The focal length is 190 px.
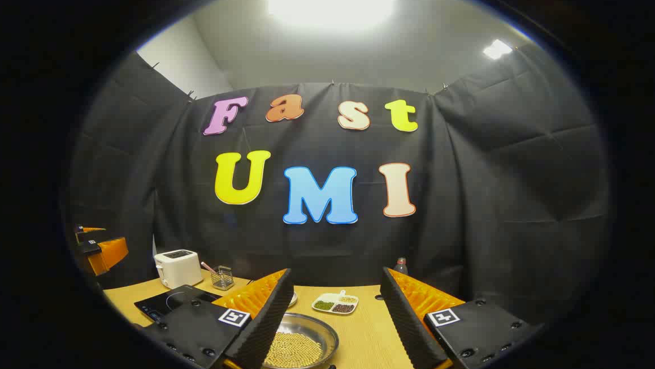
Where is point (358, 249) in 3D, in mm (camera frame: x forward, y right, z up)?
(814, 144, -351)

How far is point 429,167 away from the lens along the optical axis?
90.0 centimetres

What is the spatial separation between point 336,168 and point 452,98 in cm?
94.3

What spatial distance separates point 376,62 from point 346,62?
39.1cm

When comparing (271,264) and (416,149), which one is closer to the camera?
(271,264)

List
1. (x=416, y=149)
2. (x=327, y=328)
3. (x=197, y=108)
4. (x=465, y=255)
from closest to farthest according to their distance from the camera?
(x=327, y=328), (x=465, y=255), (x=416, y=149), (x=197, y=108)

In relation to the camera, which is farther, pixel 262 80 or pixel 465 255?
pixel 262 80

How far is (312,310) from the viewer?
51.2cm

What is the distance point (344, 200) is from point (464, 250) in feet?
2.23

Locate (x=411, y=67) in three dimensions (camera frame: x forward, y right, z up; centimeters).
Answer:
(171.3, 104.0, 176.5)

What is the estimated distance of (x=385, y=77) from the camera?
197.7cm

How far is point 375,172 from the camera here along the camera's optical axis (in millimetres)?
909

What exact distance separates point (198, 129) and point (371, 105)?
1199mm

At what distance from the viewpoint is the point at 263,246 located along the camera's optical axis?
32.60 inches

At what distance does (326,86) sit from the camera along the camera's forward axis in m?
1.08

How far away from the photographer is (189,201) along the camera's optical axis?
87.2 centimetres

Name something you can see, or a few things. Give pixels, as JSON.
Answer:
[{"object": "cooktop", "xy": [169, 300]}, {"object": "wooden table", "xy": [364, 350]}, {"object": "pot", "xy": [297, 347]}]

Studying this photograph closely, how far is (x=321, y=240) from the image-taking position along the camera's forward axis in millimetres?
832
